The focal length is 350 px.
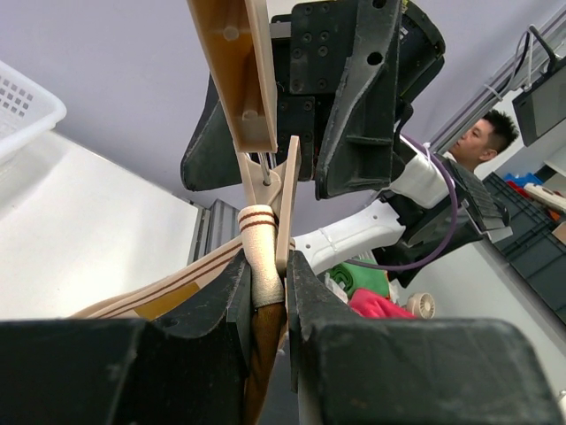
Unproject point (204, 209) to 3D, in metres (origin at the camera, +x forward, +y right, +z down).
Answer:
(0.726, -0.169, -0.017)

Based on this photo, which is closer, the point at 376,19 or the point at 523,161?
the point at 376,19

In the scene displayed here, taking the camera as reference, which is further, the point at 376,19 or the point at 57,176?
the point at 57,176

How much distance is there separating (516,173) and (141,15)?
107.56 inches

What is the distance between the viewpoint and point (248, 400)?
0.337 ft

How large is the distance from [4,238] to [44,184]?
0.389 feet

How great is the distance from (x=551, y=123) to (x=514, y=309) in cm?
159.7

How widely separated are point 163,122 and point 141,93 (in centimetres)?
6.2

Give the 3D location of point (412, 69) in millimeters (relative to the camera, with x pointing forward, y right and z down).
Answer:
(260, 96, -112)

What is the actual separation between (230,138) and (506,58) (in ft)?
2.204

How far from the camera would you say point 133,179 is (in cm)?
63.9

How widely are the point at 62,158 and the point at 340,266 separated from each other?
0.578 meters

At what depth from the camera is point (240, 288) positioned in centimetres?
9.9

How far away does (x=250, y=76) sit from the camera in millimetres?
108

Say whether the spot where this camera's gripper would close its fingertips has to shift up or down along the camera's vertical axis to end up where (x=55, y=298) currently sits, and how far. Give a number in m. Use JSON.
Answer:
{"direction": "down", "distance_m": 0.077}

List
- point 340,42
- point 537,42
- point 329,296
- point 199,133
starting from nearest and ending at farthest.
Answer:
point 329,296
point 199,133
point 340,42
point 537,42

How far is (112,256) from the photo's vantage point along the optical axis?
48.7 centimetres

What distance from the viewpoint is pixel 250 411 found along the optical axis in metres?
0.101

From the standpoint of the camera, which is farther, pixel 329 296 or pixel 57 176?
pixel 57 176

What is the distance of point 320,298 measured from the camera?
9.0cm

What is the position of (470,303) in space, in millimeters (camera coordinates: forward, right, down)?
(2113, 1135, 528)

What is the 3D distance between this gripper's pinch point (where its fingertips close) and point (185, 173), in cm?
5.3

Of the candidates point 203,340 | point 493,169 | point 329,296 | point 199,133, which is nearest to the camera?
point 203,340

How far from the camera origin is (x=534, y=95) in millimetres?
534

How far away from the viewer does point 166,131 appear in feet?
2.159

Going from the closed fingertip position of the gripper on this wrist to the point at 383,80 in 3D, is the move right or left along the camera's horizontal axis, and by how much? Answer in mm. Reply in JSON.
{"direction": "right", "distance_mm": 56}

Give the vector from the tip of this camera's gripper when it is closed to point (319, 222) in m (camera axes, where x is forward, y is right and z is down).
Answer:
(0.683, 0.088, -0.004)
